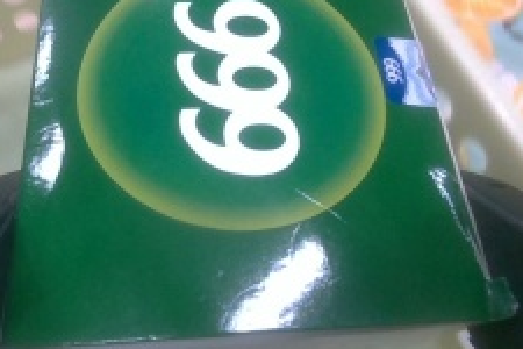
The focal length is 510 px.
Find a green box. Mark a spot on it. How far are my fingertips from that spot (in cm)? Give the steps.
Where the fingertips would meet: at (231, 199), depth ≈ 11.4 cm
Green box: at (247, 233), depth ≈ 7.3 cm
Forward = object depth - fingertip depth = 7.3 - 11.4 = -4.1 cm
Right of the fingertips ≈ -0.1 cm
Down from the fingertips ≈ 0.2 cm
Distance = sqrt(forward^2 + right^2 + down^2) = sqrt((-4.1)^2 + (-0.1)^2 + 0.2^2) = 4.1 cm
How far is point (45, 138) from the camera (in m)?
0.081
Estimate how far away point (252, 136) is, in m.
0.079
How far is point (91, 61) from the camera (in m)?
0.086
